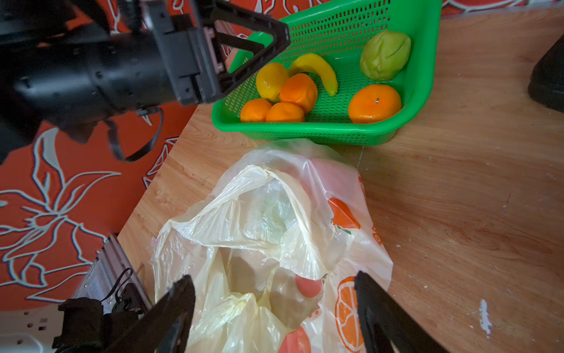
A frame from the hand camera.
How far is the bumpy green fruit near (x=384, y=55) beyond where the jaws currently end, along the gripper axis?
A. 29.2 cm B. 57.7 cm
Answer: A
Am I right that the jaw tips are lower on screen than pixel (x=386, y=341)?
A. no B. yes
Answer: A
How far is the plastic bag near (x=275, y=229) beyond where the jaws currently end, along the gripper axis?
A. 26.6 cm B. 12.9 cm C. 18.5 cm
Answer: B
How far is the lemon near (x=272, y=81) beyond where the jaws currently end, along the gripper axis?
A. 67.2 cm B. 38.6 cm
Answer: B
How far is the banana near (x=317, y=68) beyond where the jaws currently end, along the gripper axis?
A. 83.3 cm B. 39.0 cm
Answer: B
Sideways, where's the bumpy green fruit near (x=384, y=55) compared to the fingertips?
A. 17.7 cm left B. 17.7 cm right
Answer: B
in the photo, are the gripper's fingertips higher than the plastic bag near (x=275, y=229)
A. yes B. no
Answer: B
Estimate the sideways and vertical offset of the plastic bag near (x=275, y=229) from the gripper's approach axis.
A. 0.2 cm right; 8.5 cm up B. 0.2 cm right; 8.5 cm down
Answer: B
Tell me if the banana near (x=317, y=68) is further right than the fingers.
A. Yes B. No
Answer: A
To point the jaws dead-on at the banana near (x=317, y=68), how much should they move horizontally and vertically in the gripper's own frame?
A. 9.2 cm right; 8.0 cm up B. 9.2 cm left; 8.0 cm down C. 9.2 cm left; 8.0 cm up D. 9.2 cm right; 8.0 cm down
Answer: A
